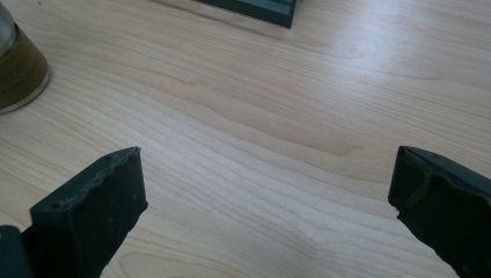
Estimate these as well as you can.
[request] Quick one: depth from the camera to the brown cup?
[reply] Looks like 18.2 centimeters.
